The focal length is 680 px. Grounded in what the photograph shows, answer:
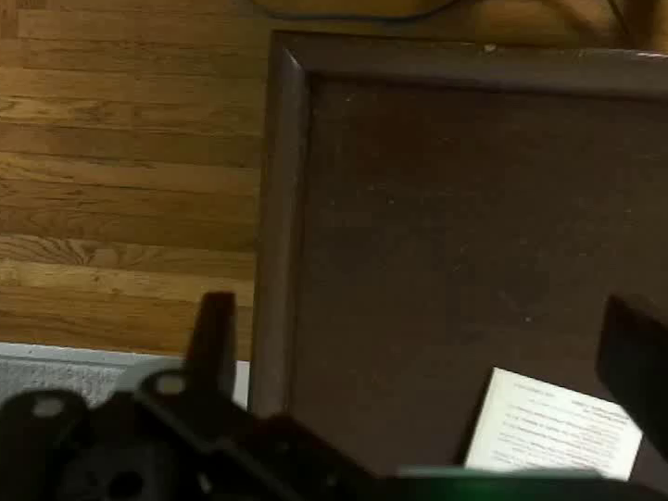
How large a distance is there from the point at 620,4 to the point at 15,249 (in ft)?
3.89

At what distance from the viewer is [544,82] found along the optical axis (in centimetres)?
51.7

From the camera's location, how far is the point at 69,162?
49.54 inches

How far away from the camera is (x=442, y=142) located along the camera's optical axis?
53.6cm

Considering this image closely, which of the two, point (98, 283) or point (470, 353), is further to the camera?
point (98, 283)

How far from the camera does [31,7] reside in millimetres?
1201

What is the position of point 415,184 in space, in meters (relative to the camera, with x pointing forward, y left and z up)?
(0.545, -0.064, 0.052)

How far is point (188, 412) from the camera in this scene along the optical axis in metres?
0.11

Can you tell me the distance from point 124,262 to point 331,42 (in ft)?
2.92

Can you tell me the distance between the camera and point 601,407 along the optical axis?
0.56 m

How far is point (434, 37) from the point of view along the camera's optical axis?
1.18 meters

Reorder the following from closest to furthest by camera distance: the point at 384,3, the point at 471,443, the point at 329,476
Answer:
the point at 329,476 → the point at 471,443 → the point at 384,3

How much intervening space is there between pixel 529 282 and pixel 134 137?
2.932ft

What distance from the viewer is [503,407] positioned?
0.57 meters

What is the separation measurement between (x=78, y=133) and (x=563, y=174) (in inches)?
38.63

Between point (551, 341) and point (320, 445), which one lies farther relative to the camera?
point (551, 341)

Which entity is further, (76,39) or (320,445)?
(76,39)

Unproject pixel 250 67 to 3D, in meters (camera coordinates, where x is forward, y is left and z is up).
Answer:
(1.197, 0.150, 0.327)

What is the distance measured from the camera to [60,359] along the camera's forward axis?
4.393 ft

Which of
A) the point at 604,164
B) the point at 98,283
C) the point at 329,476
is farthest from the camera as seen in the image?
the point at 98,283

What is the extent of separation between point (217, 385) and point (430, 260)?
0.45 m

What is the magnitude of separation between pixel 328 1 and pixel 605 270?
2.607ft

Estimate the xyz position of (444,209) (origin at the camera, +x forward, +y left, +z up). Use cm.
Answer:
(54.7, -8.7, 3.3)
